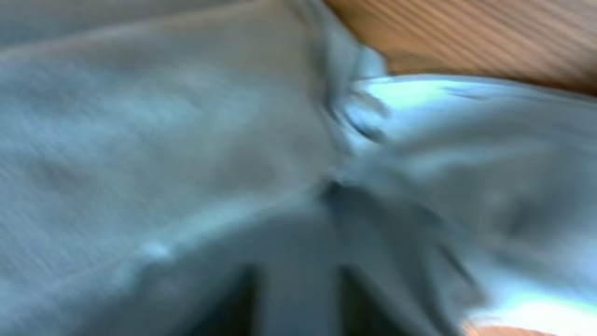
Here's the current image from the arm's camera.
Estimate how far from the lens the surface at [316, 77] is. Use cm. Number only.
14
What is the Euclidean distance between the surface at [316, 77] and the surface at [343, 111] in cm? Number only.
2
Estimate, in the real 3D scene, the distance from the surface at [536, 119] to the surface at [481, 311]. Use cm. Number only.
8
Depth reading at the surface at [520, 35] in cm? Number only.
10
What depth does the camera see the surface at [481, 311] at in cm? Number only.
12
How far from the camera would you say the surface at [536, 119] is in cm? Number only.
10
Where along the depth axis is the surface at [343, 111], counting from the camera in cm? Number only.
15
